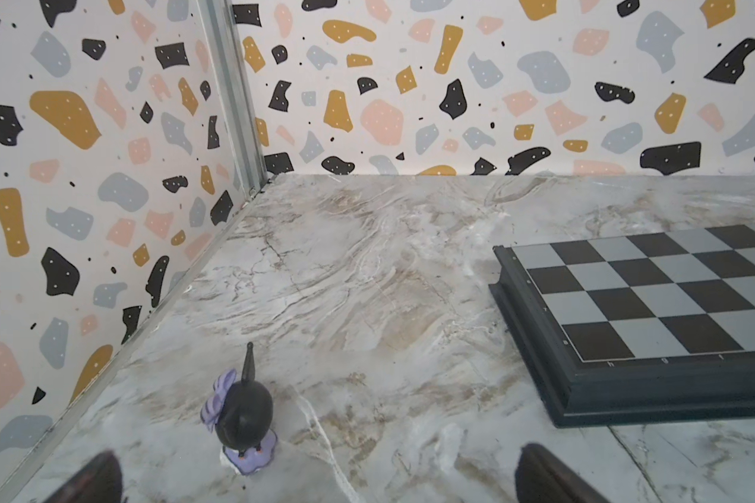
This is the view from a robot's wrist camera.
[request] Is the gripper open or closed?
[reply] Open
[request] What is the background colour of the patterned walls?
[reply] White
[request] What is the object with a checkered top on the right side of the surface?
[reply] A chessboard
[request] How far must I push the gripper forward so the fingertips line up with the chessboard at 705,298? Measure in centimeters.
[reply] Around 13.8 centimeters to go.
[request] How far ahead of the fingertips, in the direction they point, is the little black-and-purple figurine at 242,415? Measure in centimeters.
[reply] About 9.1 centimeters along the axis.
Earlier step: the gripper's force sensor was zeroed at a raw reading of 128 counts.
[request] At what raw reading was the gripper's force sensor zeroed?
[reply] The force sensor was zeroed at a raw reading of 128 counts.
